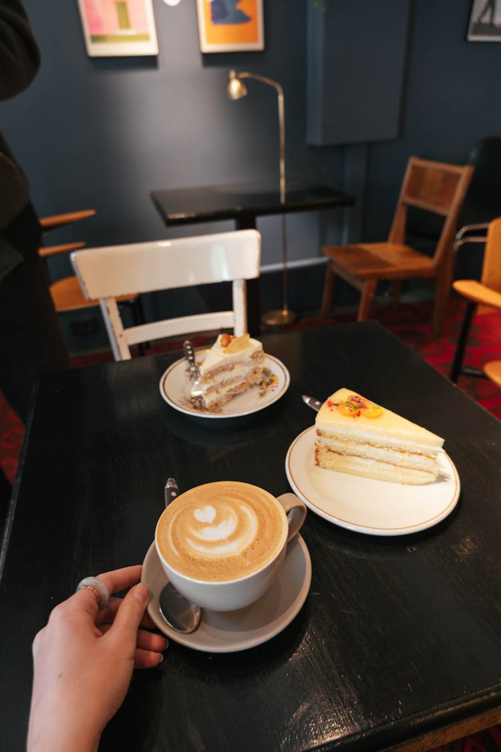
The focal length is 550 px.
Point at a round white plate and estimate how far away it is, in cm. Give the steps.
Location: (369, 494)
Edge pixels: (287, 476), (451, 511)
Apparent span = √((451 − 287)² + (511 − 476)²) = 168 px
Physical span ≈ 18.5 cm
Distance from the camera = focal length × physical span ÷ apparent span = 550 × 18.5 ÷ 168 = 60.6 cm
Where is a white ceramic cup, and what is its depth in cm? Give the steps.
Location: (248, 582)
Edge pixels: (186, 597), (305, 517)
Apparent span = √((305 − 186)² + (597 − 517)²) = 143 px
Physical span ≈ 11.8 cm
Distance from the camera = focal length × physical span ÷ apparent span = 550 × 11.8 ÷ 143 = 45.4 cm
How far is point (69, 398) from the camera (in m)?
0.849
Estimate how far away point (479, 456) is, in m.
0.674
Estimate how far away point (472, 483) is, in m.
0.634
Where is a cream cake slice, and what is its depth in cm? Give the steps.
Location: (373, 441)
Edge pixels: (314, 420), (438, 465)
Apparent span = √((438 − 314)² + (465 − 420)²) = 132 px
Physical span ≈ 15.3 cm
Distance from the camera = focal length × physical span ÷ apparent span = 550 × 15.3 ÷ 132 = 63.8 cm
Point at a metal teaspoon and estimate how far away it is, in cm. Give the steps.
Location: (172, 596)
Edge pixels: (168, 479), (184, 634)
Apparent span = √((184 − 168)² + (634 − 479)²) = 156 px
Physical span ≈ 13.8 cm
Distance from the camera = focal length × physical span ÷ apparent span = 550 × 13.8 ÷ 156 = 48.7 cm
